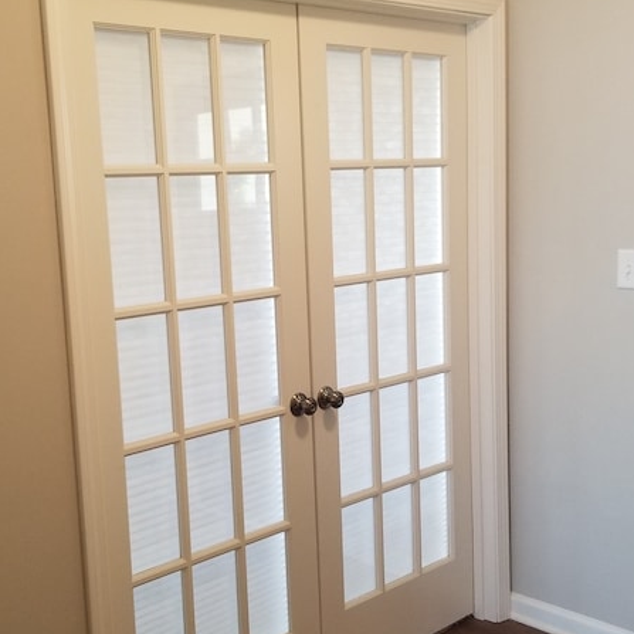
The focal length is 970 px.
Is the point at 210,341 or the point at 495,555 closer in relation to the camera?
the point at 210,341

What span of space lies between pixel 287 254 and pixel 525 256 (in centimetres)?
91

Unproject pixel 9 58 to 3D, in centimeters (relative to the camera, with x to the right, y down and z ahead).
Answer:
(-62, -52, 197)

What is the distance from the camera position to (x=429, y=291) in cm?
305

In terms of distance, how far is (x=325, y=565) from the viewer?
2777 mm

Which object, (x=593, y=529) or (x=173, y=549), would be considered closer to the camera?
(x=173, y=549)

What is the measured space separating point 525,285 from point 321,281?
2.62ft

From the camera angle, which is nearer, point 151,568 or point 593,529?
point 151,568

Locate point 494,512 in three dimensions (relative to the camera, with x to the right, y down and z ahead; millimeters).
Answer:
(586, 648, 3209)

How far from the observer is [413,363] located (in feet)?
9.78

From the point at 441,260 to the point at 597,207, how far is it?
1.60ft

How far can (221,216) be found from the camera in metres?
2.44

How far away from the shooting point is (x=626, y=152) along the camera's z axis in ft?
9.35

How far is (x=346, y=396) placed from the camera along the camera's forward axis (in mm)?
2800

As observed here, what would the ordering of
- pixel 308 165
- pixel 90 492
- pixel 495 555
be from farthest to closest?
pixel 495 555 > pixel 308 165 > pixel 90 492

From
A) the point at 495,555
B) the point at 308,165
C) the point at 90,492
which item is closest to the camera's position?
the point at 90,492

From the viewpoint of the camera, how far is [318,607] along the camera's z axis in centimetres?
277

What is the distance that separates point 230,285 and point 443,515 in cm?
122

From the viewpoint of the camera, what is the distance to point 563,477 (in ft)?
10.2

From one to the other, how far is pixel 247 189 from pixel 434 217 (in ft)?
2.53

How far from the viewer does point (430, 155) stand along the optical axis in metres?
3.01

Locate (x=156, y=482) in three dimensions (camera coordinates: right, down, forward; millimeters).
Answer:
(-393, 407, 2359)

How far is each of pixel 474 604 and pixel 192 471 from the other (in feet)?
4.42
